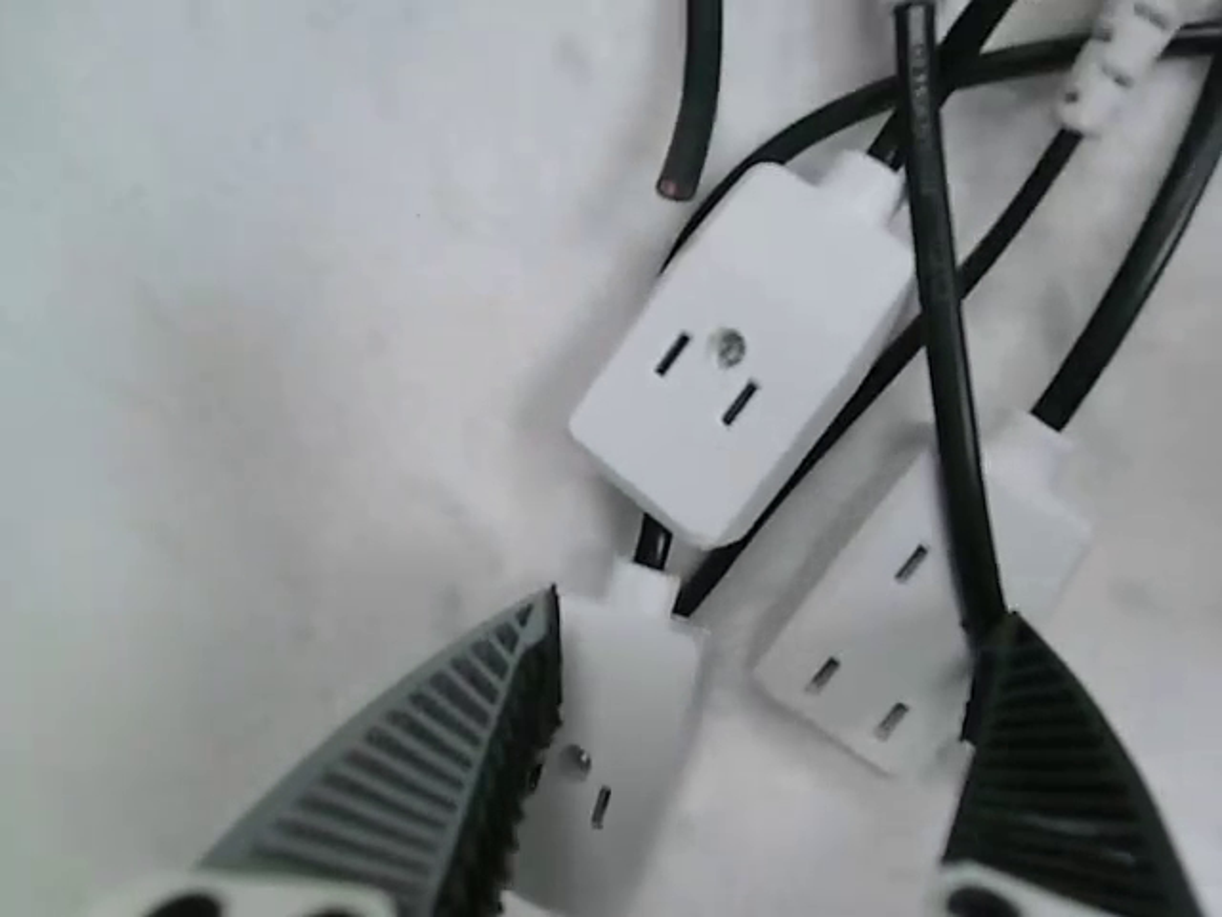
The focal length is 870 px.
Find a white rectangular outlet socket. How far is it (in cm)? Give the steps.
Pixel: (766, 323)
Edges: (634, 497), (851, 208)
Apparent size = √((851 - 634)² + (497 - 208)²) = 361 px
Actual size ≈ 4.8 cm
Depth = focal length · actual size / apparent size = 870 · 4.8 / 361 = 11.6 cm
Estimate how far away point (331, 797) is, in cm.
8.8
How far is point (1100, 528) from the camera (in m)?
0.124
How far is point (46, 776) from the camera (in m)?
0.175
